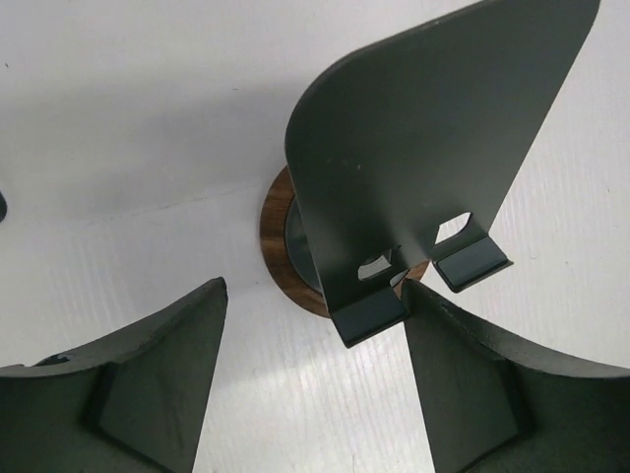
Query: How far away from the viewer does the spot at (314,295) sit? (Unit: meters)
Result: Somewhere near 0.195 meters.
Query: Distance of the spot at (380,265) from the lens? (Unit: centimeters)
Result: Around 13.1 centimeters.
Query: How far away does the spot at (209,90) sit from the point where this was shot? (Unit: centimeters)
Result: Depth: 18.3 centimeters.
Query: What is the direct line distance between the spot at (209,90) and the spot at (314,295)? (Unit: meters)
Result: It's about 0.111 meters.
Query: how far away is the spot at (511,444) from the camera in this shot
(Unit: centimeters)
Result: About 6.8 centimeters.
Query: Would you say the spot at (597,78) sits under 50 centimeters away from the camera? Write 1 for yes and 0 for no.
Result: 1
